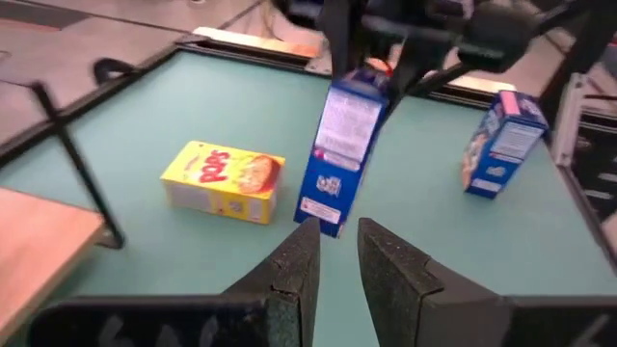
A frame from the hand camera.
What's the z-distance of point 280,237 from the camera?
34.3 cm
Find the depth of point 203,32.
73.9 cm
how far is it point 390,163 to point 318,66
28.8 cm
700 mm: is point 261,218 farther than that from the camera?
No
